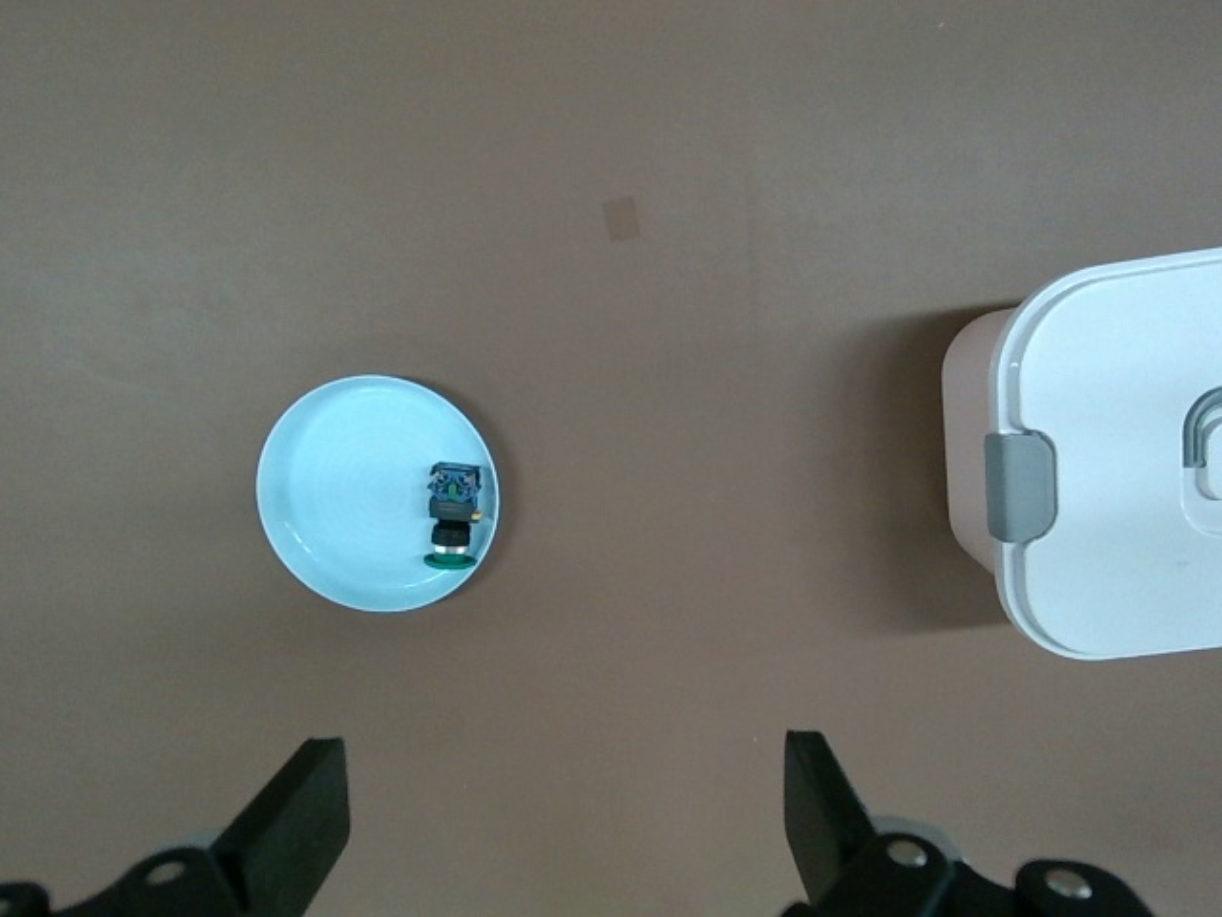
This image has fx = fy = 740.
What's the depth to the blue plate at pixel x=350, y=453? A rough figure will do. ~57 cm
Check whether the width of the blue plate at pixel x=350, y=453 is under 10 cm. No
